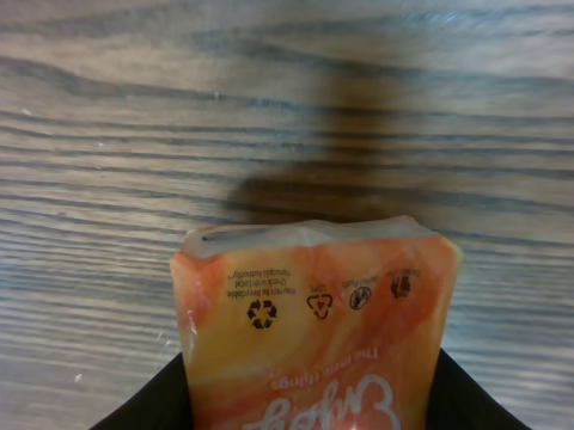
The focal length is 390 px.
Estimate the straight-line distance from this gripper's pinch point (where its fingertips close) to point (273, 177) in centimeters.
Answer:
4.7

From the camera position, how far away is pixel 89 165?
0.119 meters

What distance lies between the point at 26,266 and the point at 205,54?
97 mm

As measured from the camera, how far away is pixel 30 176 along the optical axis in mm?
124

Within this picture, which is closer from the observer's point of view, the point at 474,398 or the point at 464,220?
the point at 474,398

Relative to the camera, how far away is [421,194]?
4.08 inches

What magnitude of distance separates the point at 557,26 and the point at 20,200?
158mm

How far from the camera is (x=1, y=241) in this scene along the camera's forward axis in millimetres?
134

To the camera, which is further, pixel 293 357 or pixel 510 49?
pixel 510 49

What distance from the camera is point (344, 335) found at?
0.067 meters

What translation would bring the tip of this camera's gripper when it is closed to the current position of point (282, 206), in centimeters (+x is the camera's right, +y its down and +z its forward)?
(-0.5, -3.6, 1.7)

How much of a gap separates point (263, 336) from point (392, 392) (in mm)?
24

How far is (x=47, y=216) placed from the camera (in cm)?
12.8

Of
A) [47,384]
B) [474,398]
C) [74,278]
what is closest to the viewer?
[474,398]

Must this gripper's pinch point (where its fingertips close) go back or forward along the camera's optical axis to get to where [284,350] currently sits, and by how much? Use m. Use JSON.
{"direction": "back", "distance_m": 0.028}

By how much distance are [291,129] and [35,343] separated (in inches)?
4.99

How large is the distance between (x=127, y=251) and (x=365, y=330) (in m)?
0.088

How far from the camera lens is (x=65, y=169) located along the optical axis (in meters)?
0.121

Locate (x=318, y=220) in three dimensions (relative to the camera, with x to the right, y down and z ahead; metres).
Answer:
(0.009, 0.001, 0.106)

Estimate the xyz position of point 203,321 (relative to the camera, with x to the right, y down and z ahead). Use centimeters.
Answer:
(-1.4, 1.8, 6.7)

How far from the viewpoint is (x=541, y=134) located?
0.306 ft

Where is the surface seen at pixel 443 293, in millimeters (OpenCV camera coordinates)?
(28, 14, 67)

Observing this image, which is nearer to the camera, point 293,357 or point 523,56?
point 293,357

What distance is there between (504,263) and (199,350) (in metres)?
0.086

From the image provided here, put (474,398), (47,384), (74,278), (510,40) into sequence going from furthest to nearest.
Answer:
(47,384), (74,278), (510,40), (474,398)

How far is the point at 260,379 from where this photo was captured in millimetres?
67

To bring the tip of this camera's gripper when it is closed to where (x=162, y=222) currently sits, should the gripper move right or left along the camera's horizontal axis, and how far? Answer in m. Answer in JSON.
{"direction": "left", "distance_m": 0.042}
